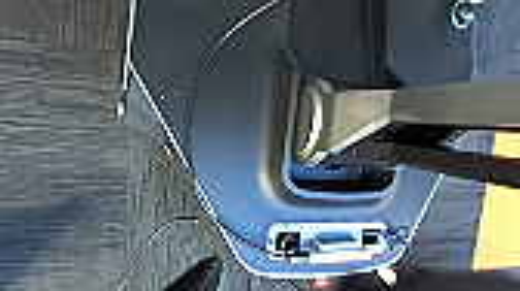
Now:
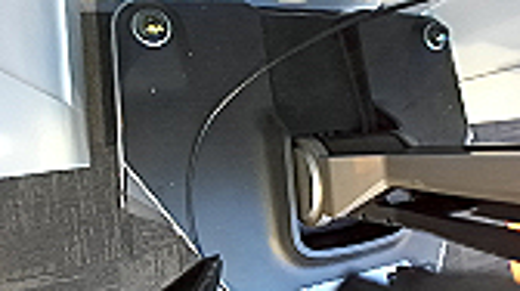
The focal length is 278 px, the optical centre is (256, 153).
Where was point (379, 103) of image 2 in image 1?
[392, 68]
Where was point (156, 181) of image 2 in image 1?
[159, 88]
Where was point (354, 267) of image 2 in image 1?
[333, 216]
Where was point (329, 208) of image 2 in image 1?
[325, 143]
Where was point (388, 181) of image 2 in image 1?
[391, 116]
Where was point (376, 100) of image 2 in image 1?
[389, 65]
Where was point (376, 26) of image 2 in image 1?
out of view
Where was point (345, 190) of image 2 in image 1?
[344, 125]
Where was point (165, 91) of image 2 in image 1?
[183, 0]
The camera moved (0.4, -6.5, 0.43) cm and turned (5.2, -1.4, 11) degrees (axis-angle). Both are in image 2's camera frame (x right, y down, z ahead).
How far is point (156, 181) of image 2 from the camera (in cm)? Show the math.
In image 1: (159, 88)
Lens distortion: small
Corrected for the turn = (159, 88) rotated by (-5.2, 1.4, -11) degrees = (160, 133)
Shift in y = 133 − 181 = -48 px
Pixels from centre = 133 − 153 = -20 px
Depth = (focal length × move down − pixels from centre × move ahead) / shift = (278 × (-6.5) − (-20) × 0.43) / (-48) = (-1807 − (-8.6)) / (-48) = -1798.4 / (-48) = 37.5 cm
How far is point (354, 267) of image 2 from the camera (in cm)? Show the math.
In image 1: (333, 216)
Lens distortion: small
Corrected for the turn = (333, 216) rotated by (-5.2, 1.4, -11) degrees = (356, 226)
Shift in y = 226 − 267 = -41 px
Pixels from centre = 226 − 153 = 73 px
Depth = (focal length × move down − pixels from centre × move ahead) / shift = (278 × (-6.5) − 73 × 0.43) / (-41) = (-1807 − 31.39) / (-41) = -1838.39 / (-41) = 44.8 cm
